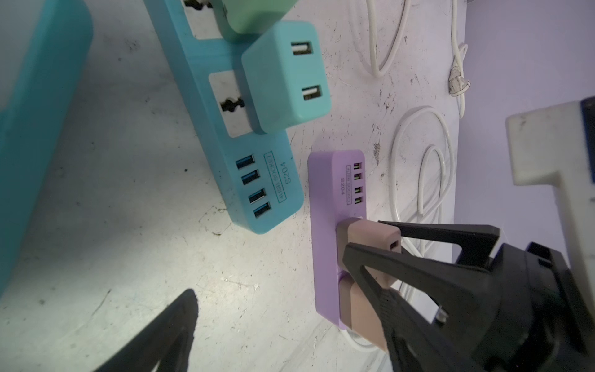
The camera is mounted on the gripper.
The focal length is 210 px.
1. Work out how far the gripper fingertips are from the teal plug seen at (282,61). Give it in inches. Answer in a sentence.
The gap from the gripper tips to the teal plug seen at (282,61) is around 3.9 in.
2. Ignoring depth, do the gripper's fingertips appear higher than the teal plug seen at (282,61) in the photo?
No.
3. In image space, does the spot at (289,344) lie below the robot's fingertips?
Yes.
